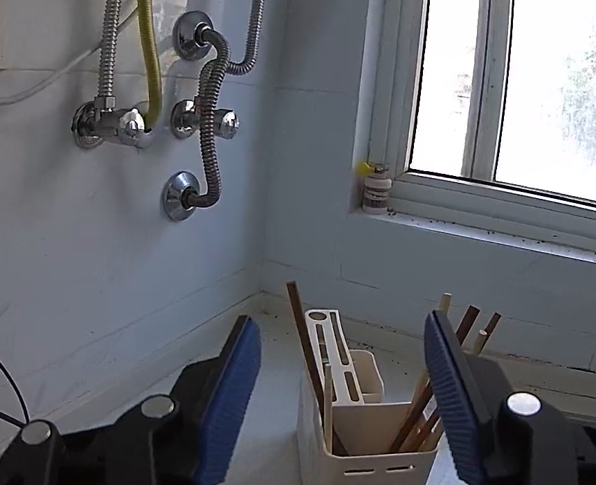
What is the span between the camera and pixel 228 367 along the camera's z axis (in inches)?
3.89

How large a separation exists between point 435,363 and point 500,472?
0.143 feet

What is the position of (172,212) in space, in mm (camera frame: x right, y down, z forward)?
(-161, -37, 529)

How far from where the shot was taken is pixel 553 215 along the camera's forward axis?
1.898 ft

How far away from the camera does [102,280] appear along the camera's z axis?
17.96 inches

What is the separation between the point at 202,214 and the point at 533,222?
50.5 cm

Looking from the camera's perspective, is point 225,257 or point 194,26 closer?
point 194,26

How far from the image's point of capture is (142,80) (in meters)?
0.431

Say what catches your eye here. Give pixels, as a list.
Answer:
- window [572, 1]

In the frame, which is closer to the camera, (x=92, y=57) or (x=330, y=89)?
(x=92, y=57)

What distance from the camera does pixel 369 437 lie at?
11.75 inches

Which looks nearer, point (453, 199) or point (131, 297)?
point (131, 297)

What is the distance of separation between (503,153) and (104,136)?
1.986 feet

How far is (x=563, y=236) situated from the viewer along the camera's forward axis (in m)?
0.574

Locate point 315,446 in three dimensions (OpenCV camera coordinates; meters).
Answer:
(0.009, 0.143, 0.275)

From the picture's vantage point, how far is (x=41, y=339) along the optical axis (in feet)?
1.268

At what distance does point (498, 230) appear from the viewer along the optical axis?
2.042 ft

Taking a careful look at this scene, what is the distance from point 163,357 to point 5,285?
0.892ft
